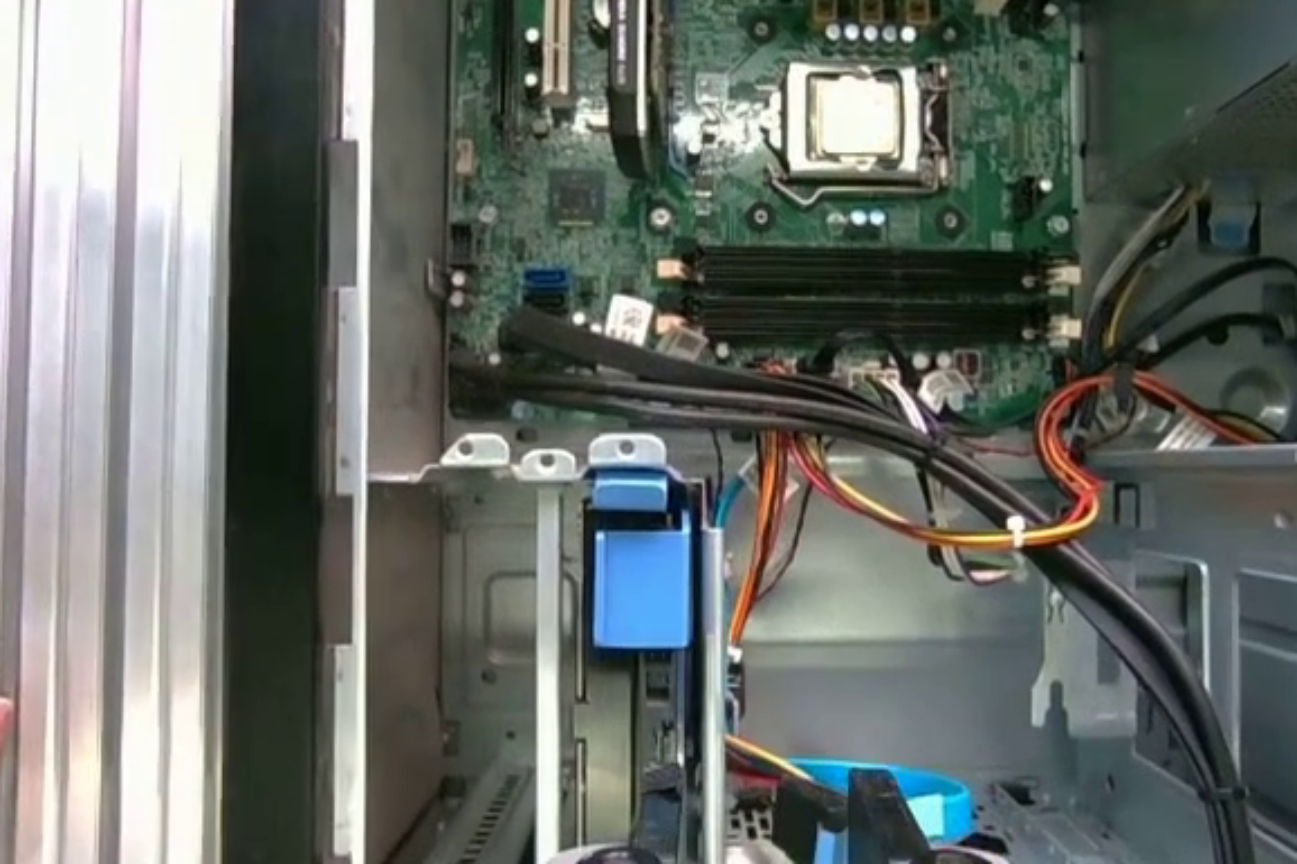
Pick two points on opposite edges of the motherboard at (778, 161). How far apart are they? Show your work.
True span ≈ 24.4 cm
Edge pixels: (452, 161), (1071, 161)
Apparent span = 1071 - 452 = 619 px
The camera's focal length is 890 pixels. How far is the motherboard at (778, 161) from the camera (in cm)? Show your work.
Depth = focal length · true span / apparent span = 890 · 24.4 / 619 = 35.1 cm
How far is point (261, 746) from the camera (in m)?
0.18
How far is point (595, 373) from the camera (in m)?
0.28
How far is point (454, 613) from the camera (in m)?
0.35
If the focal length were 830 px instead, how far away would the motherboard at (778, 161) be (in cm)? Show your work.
Depth = focal length · true span / apparent span = 830 · 24.4 / 619 = 32.7 cm
